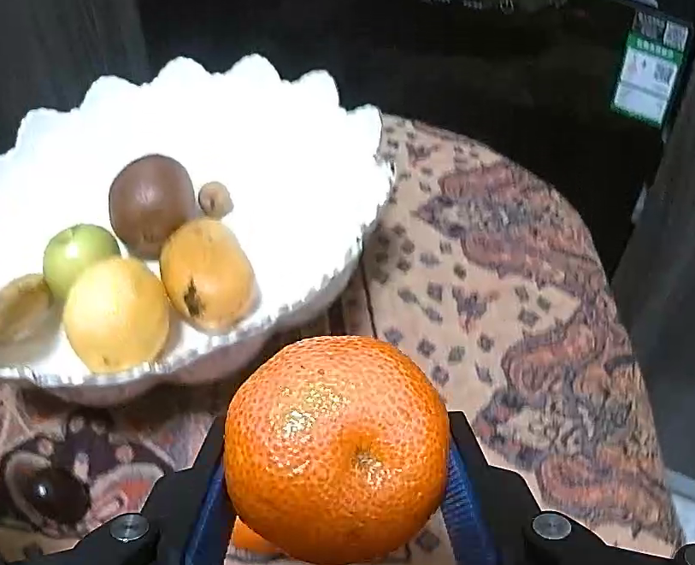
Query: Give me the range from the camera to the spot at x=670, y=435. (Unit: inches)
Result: About 22.2 inches from the camera.
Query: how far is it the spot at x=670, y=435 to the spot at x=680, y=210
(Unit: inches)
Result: About 13.3 inches.
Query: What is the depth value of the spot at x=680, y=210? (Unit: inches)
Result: Its depth is about 15.2 inches.
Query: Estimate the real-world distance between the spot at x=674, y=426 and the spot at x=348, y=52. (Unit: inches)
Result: My estimate is 22.6 inches.
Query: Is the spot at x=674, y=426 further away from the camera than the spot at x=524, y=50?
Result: yes
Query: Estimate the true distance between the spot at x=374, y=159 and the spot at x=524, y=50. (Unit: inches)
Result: Around 7.6 inches.
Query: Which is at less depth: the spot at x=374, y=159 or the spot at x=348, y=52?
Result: The spot at x=374, y=159, I think.
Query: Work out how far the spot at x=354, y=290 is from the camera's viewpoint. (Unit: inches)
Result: Its depth is about 11.9 inches.
